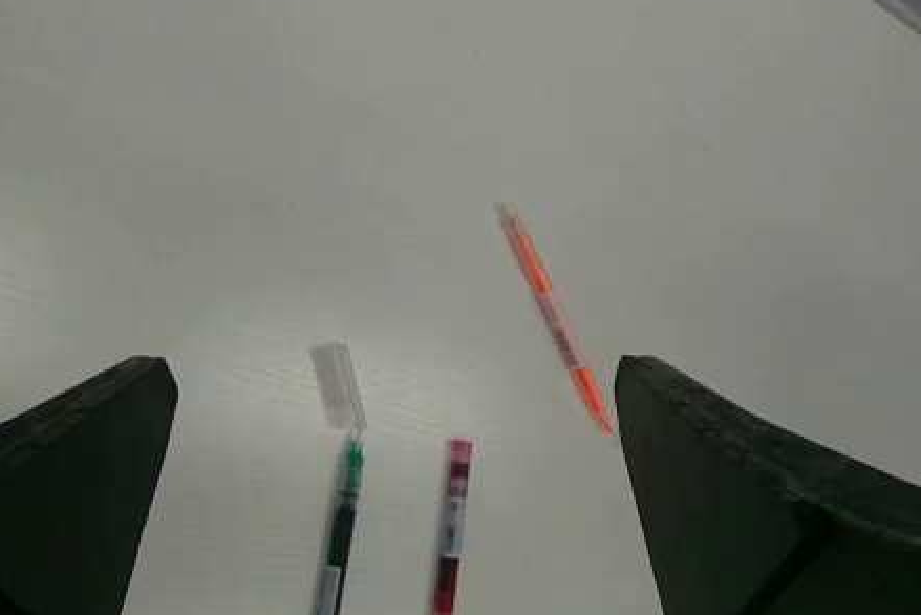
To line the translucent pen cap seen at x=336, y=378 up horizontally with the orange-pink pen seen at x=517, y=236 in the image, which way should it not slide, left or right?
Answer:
Left.
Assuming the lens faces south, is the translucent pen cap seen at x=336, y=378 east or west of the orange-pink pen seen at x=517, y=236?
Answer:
East.
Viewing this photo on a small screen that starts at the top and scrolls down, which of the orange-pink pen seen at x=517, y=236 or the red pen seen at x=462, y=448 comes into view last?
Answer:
The red pen.
